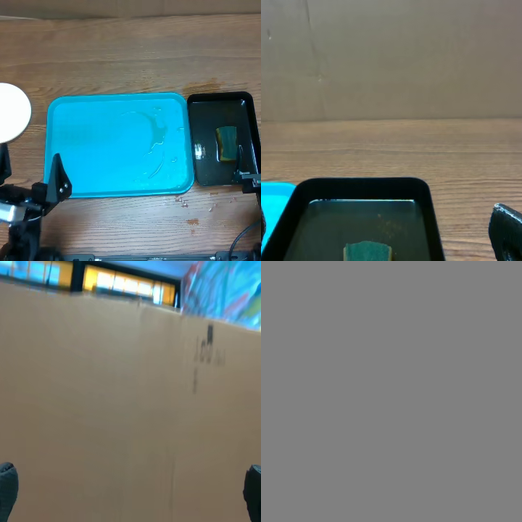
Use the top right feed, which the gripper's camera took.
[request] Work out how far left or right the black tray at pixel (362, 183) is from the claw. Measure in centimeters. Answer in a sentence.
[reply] The TCP must translate sideways to align with the black tray at pixel (362, 183), by 2.0 centimeters left.
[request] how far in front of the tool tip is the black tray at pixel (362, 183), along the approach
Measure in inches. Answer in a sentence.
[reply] The remaining forward travel before the fingers are even with the black tray at pixel (362, 183) is 8.3 inches.
